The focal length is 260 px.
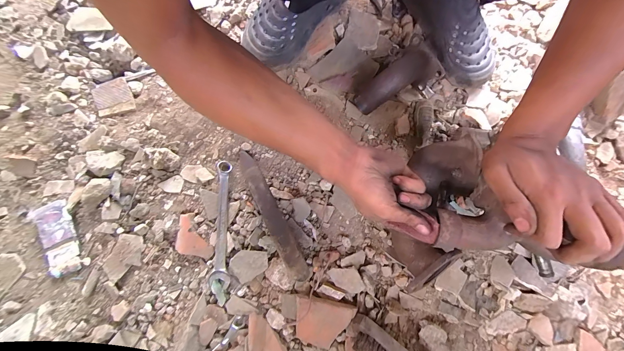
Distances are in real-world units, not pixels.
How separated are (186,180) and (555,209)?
1.635 feet

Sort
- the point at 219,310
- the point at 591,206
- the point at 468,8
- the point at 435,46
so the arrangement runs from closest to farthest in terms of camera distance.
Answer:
the point at 591,206
the point at 219,310
the point at 468,8
the point at 435,46

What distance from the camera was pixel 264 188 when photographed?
16.84 inches

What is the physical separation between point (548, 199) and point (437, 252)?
0.153m

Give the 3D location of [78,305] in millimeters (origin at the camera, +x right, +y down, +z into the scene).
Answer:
(-375, 208, 421)

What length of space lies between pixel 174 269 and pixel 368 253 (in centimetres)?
32.0

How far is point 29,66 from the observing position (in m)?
0.509

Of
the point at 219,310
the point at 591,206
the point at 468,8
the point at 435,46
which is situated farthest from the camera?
the point at 435,46

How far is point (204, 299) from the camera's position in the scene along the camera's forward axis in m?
0.410

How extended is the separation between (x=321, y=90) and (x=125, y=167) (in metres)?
0.377

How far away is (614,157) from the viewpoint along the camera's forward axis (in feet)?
1.593

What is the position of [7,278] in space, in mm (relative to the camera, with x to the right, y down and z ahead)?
(-502, 171, 432)

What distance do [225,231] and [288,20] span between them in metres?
0.383

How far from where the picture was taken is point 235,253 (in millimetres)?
433

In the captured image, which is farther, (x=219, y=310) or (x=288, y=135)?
(x=219, y=310)

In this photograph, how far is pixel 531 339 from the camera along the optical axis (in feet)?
1.355

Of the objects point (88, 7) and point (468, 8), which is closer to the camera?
point (468, 8)

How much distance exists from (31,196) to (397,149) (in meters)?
0.657

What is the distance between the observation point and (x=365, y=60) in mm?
512

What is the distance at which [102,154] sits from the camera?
456 mm

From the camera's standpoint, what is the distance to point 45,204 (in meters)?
0.448

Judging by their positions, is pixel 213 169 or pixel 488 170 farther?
pixel 213 169

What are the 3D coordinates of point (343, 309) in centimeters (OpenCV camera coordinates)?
(4.9, 20.5, 40.0)
